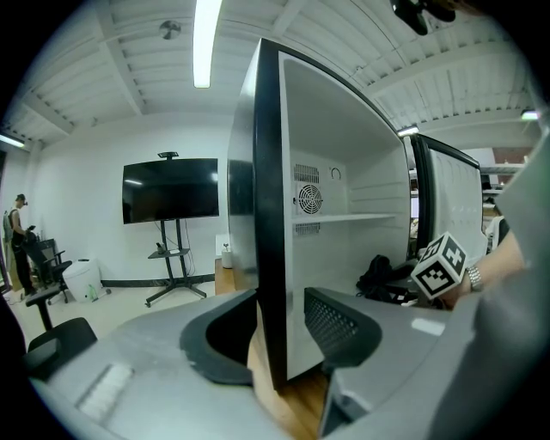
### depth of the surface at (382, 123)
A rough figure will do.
18 cm

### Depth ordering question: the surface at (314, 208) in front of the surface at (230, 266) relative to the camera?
yes

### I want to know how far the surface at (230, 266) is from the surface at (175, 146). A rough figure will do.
212 cm

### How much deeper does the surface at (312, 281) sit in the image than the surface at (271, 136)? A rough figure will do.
30 cm

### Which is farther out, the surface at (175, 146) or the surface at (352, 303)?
the surface at (175, 146)

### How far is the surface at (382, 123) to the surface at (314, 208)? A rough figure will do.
26 cm

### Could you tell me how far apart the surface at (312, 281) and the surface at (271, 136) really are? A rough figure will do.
40 cm

